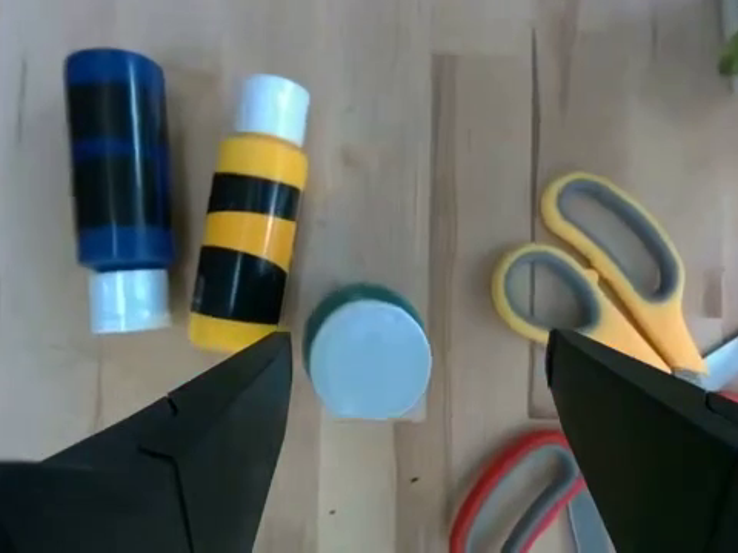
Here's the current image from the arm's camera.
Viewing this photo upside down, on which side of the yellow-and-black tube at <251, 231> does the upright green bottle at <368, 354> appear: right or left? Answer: left
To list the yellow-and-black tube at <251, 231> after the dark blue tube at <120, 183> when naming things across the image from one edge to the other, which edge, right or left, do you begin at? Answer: left
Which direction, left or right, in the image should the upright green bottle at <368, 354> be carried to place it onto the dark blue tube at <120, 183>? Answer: left
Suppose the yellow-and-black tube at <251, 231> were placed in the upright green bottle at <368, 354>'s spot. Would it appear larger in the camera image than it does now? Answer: yes
